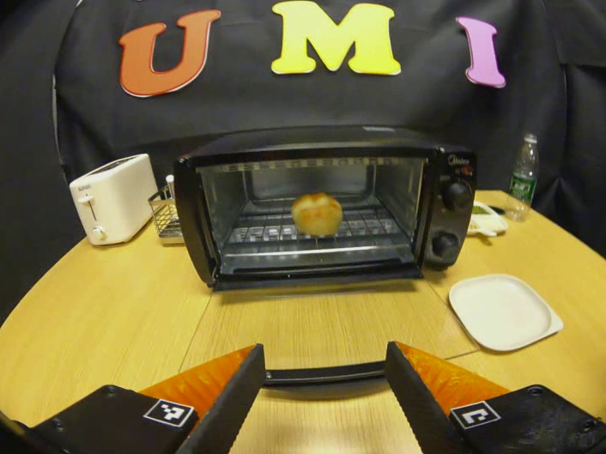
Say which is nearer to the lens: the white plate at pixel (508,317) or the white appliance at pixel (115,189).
the white plate
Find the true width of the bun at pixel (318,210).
6.6 cm
